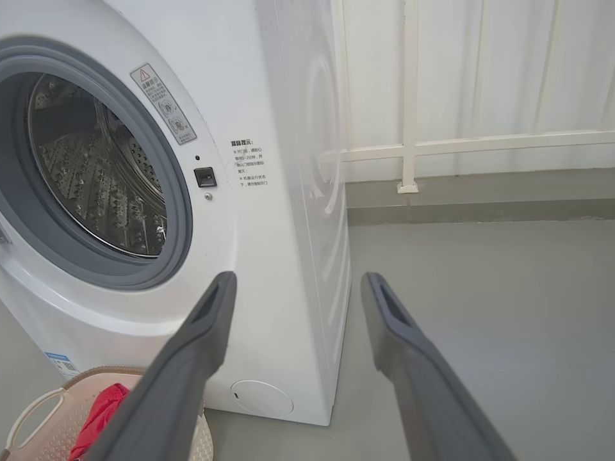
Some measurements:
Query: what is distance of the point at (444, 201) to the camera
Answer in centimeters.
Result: 103.9 centimeters
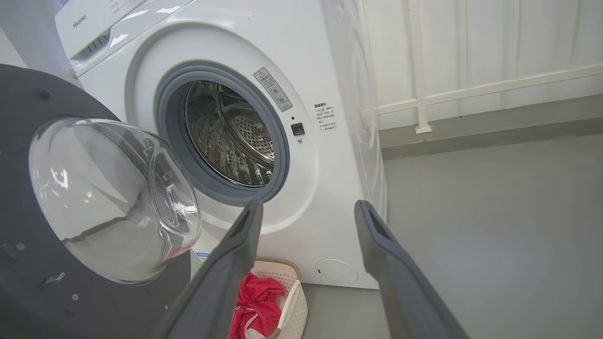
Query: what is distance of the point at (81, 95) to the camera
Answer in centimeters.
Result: 37.1 centimeters
